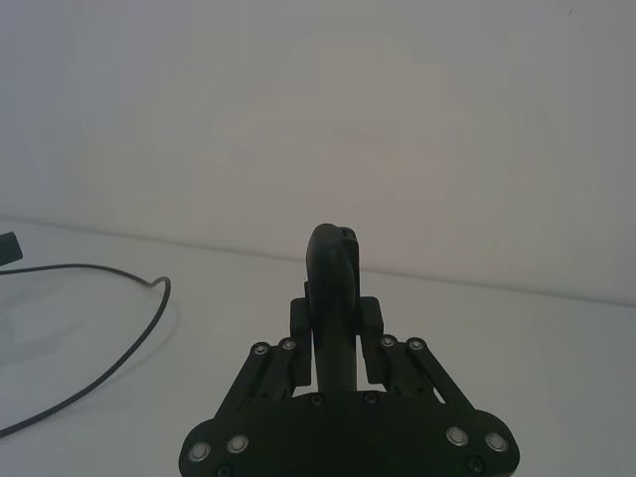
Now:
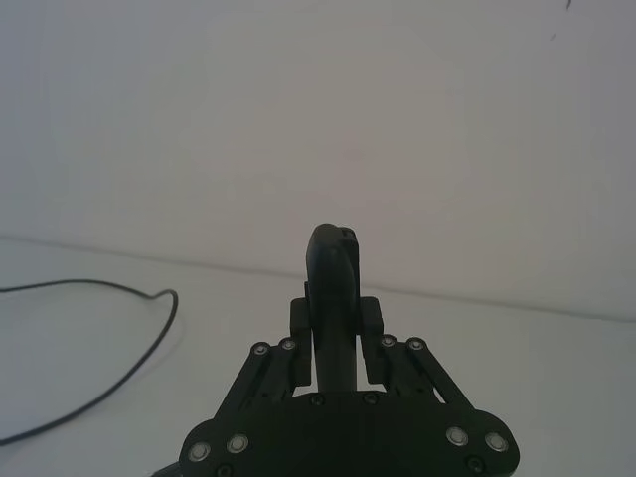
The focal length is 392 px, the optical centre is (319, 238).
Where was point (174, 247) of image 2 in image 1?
[170, 233]
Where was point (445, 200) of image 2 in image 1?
[446, 183]
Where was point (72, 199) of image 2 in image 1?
[65, 184]
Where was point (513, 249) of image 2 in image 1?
[513, 233]
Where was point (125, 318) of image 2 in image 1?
[122, 303]
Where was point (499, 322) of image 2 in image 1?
[499, 306]
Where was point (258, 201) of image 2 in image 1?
[256, 185]
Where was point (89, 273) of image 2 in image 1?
[84, 259]
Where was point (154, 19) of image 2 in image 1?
out of view
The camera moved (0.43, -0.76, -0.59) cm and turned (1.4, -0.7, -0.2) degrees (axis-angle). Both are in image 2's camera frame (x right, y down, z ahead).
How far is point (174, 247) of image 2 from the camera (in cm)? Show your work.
Same point in image 1: (170, 233)
Lens distortion: small
Corrected for the turn = (170, 233) rotated by (-1.4, 0.7, 0.2) degrees = (175, 242)
Shift in y = 242 - 247 = -5 px, too small to triangulate
Estimated depth: about 57.8 cm
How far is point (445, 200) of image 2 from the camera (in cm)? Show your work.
Same point in image 1: (446, 183)
Lens distortion: small
Corrected for the turn = (446, 183) rotated by (-1.4, 0.7, 0.2) degrees = (451, 193)
Shift in y = 193 - 200 = -7 px, too small to triangulate
Estimated depth: about 45.5 cm
